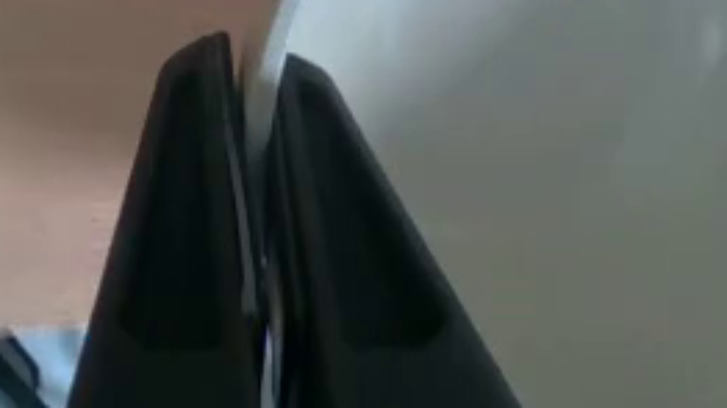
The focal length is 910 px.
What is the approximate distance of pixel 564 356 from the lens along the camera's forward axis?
179 millimetres

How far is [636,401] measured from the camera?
0.184 m

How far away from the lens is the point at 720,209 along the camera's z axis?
0.629ft

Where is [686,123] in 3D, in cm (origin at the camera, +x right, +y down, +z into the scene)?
(6.0, -1.6, 18.6)

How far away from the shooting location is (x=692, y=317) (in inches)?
7.52

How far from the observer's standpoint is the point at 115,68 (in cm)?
15.7

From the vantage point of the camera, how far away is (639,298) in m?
0.188

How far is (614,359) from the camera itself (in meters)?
0.184

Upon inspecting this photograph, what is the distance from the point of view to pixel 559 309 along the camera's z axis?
180 millimetres

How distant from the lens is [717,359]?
191 mm
